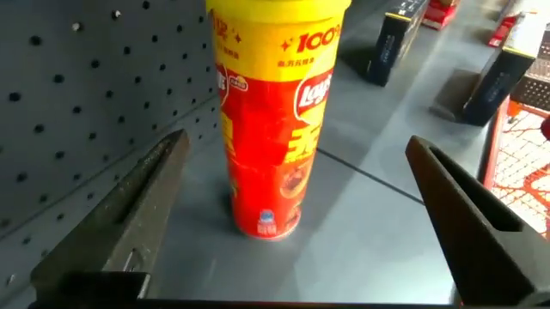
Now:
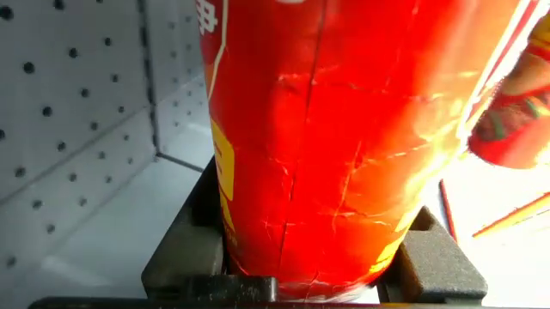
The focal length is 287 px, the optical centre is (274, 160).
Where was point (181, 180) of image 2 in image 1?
hidden
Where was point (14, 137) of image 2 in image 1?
[176, 96]
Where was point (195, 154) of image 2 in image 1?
hidden
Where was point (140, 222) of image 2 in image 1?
hidden
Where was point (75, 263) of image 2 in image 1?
[197, 172]
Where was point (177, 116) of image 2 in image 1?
hidden
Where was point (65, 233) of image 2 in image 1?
[193, 156]
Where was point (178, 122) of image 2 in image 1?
hidden
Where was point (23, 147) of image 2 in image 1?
[179, 101]
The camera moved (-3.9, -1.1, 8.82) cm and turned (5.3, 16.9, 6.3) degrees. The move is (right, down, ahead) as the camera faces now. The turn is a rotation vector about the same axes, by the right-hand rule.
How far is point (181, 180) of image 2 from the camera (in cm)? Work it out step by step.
Same point in image 1: hidden, so can't triangulate
Estimated depth ≈ 24.4 cm
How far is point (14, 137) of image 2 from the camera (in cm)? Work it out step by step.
Same point in image 1: (176, 96)
Lens distortion: small
Without the rotation = (176, 96) rotated by (-5.3, -16.9, -6.3) degrees = (64, 133)
Parallax in x = 64 - 14 = 50 px
Pixels from centre = 64 - 274 = -210 px
Depth = (focal length · move right - pixels from centre · move ahead) / parallax = (287 · (-3.9) - (-210) · 8.82) / 50 = (-1119.3 - (-1852.2)) / 50 = 732.9 / 50 = 14.7 cm
